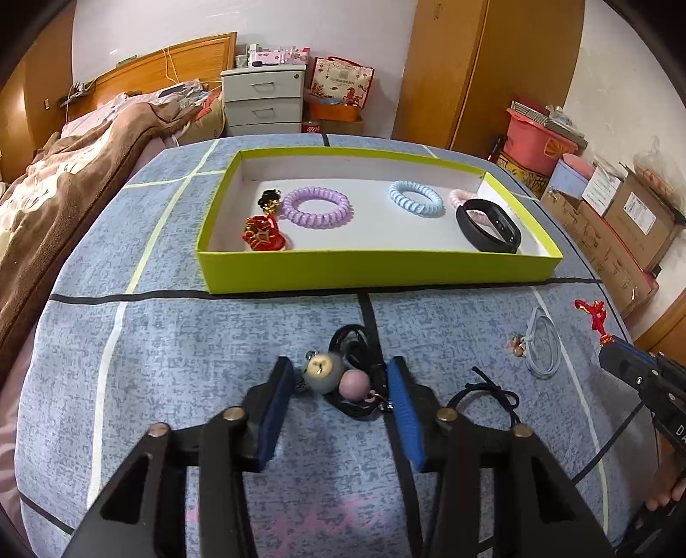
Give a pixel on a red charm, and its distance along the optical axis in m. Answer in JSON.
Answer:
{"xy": [263, 234], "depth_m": 0.165}

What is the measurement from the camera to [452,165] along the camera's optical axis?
25.1 centimetres

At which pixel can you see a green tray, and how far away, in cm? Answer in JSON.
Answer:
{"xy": [377, 268], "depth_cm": 14.5}

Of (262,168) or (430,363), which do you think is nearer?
(430,363)

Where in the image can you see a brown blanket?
(64, 180)

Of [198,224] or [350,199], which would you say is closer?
[198,224]

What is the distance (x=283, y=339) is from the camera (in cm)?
13.5

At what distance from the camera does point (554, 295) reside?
0.18 metres

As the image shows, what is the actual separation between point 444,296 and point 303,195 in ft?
0.45

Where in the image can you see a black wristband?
(489, 225)

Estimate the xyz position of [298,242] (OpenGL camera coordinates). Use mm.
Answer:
(-28, 36, -179)

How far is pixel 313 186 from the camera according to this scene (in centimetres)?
21.2

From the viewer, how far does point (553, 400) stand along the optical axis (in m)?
0.12

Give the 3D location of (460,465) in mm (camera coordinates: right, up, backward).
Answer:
(32, -45, -54)

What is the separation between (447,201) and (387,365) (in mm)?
205

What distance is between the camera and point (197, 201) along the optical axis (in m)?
0.21

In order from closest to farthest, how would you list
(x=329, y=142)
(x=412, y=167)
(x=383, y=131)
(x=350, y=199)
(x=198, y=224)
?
1. (x=198, y=224)
2. (x=350, y=199)
3. (x=412, y=167)
4. (x=329, y=142)
5. (x=383, y=131)

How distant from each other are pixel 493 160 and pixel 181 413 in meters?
1.26

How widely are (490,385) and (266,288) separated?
0.449 ft

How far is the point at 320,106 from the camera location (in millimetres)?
1206

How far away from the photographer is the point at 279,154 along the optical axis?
0.22 m
